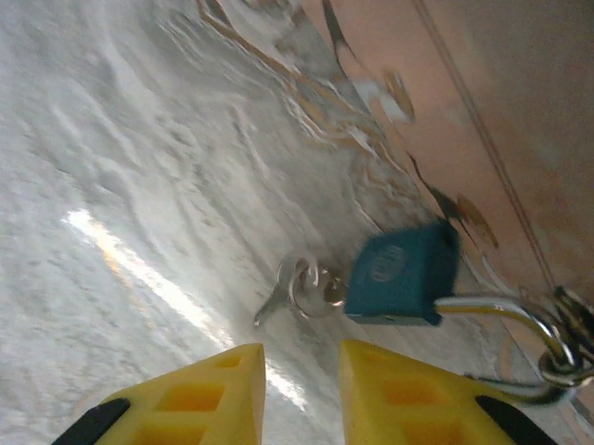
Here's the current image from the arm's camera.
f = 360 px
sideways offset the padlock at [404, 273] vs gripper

right 2.6 cm

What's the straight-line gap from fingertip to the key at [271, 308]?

2.4 cm

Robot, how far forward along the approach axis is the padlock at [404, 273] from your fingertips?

1.0 cm

